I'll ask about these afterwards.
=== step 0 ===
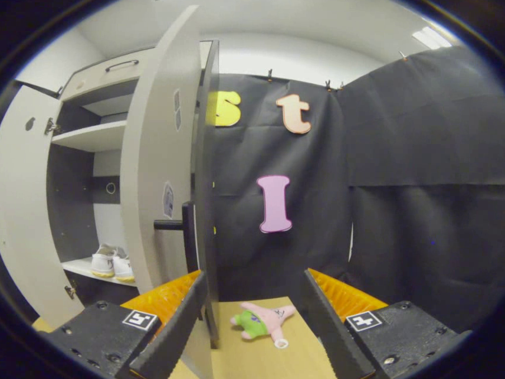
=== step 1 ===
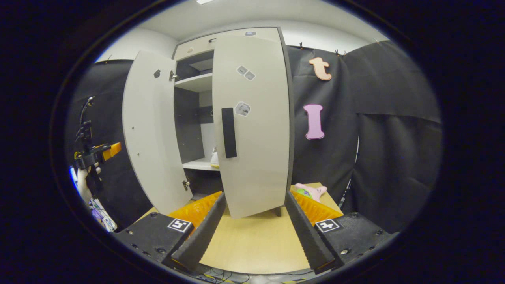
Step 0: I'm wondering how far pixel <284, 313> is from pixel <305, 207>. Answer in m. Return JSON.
{"result_m": 0.597}
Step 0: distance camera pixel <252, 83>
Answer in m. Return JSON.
{"result_m": 0.968}
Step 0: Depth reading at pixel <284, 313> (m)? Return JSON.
{"result_m": 0.630}
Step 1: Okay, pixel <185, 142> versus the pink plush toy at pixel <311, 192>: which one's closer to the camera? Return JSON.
{"result": "pixel <185, 142>"}
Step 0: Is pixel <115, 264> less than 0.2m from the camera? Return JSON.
{"result": false}
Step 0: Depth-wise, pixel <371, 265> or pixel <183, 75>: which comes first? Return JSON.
{"result": "pixel <183, 75>"}
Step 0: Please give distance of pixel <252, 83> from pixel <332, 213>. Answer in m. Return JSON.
{"result_m": 0.977}
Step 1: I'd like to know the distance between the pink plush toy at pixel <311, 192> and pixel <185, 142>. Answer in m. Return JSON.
{"result_m": 0.811}
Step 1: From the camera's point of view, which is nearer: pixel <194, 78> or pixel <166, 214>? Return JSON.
{"result": "pixel <166, 214>"}
